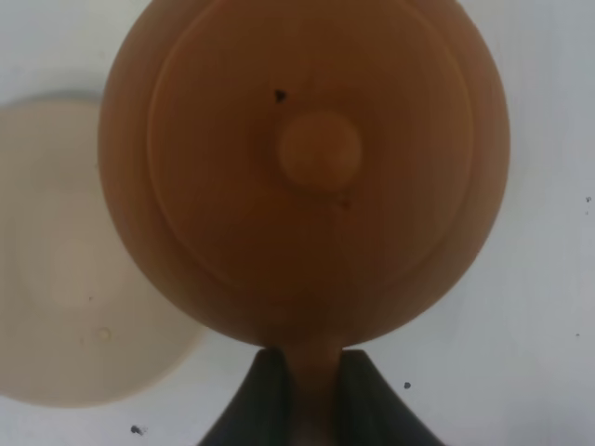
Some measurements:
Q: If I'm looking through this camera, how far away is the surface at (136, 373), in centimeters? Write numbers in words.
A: twenty centimetres
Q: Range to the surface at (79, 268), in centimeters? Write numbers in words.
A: twenty centimetres
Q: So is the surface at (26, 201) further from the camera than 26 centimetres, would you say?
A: no
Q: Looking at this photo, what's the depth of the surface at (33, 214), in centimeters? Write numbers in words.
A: twenty centimetres
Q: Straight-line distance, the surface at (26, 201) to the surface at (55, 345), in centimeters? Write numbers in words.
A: five centimetres
